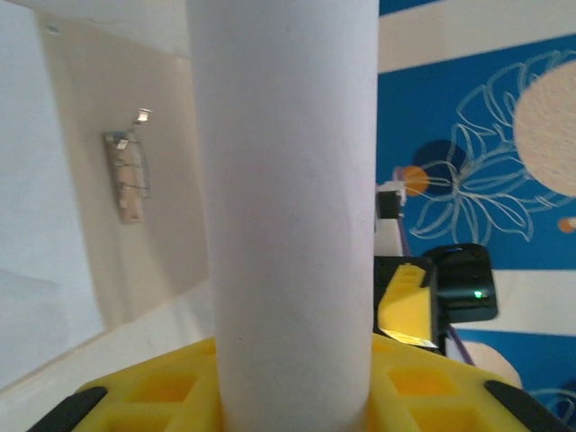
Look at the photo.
the depth at the spot at column 95, row 118? In millimetres, please. Digits only.
357
depth of the spot at column 443, row 216
In millimetres, please. Digits only.
724
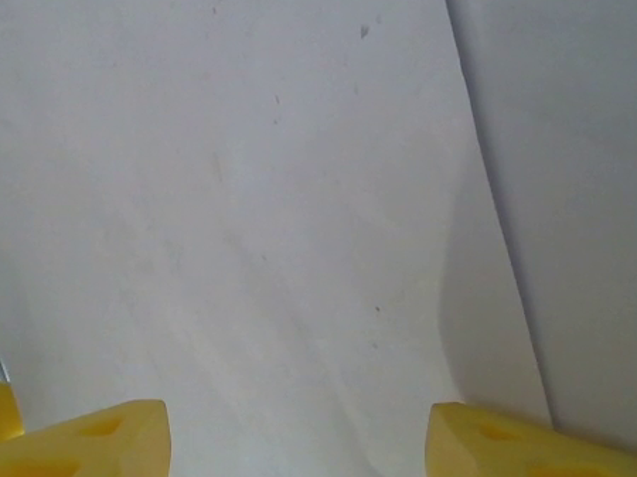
the depth at the spot at column 426, row 53? In millimetres, please. Digits only.
91
depth of the spot at column 227, row 404
In millimetres, please. Digits only.
157
